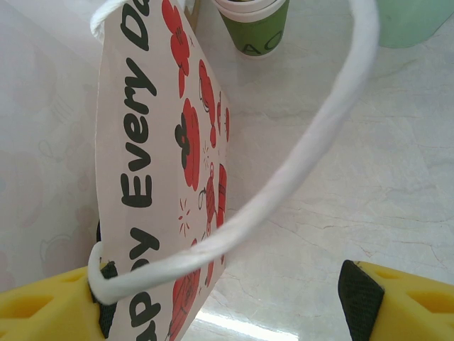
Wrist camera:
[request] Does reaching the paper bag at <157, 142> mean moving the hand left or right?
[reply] left
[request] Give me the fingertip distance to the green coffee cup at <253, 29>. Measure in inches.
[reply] 10.7
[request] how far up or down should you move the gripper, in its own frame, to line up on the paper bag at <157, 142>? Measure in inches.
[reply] 1.2 up
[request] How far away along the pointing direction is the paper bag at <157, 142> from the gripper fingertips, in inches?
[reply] 1.7
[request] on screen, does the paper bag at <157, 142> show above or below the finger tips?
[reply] above
